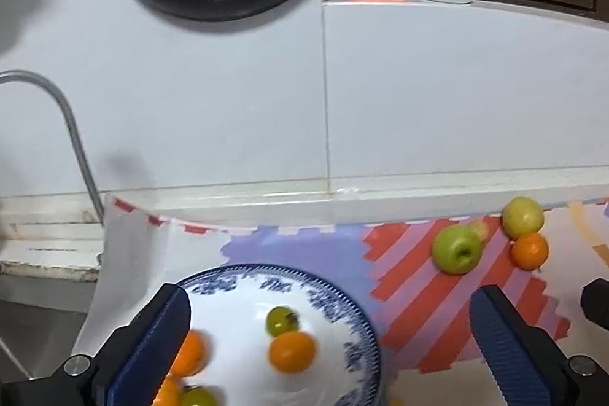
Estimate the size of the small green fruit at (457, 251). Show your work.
Real size ≈ 4.8 cm
Endpoints: (457, 224), (457, 274)
Size in pixels = 274 - 224 = 50 px
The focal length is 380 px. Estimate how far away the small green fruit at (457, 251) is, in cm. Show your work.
Depth = focal length × real size / size in pixels = 380 × 4.8 / 50 = 36.5 cm
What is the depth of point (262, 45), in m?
0.335
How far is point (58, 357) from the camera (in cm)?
27.8
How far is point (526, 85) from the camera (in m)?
0.364
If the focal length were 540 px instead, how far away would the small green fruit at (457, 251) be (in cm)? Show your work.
Depth = focal length × real size / size in pixels = 540 × 4.8 / 50 = 51.8 cm
